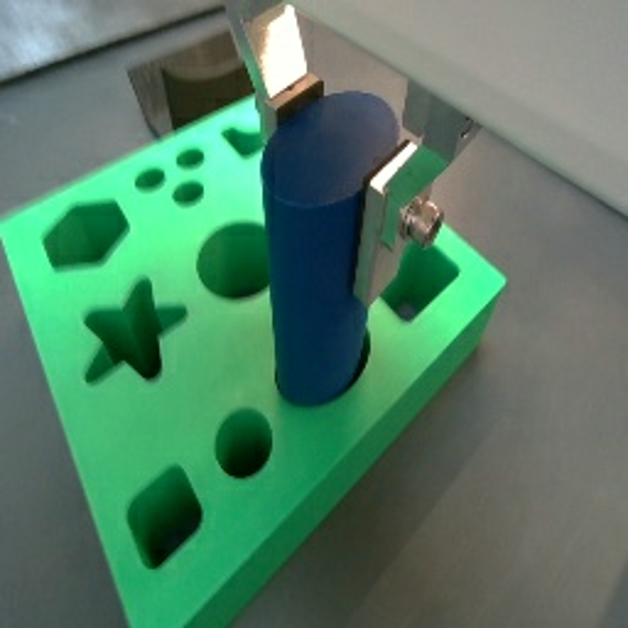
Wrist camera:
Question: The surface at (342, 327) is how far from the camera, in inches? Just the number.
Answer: 5.8

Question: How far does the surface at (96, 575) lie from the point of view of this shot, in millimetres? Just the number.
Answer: 193

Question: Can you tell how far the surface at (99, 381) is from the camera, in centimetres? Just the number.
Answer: 19.0

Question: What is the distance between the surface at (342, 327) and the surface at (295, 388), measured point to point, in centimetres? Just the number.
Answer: 3.9

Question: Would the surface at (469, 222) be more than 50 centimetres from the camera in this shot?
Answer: no

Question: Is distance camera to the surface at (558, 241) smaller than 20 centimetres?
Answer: no

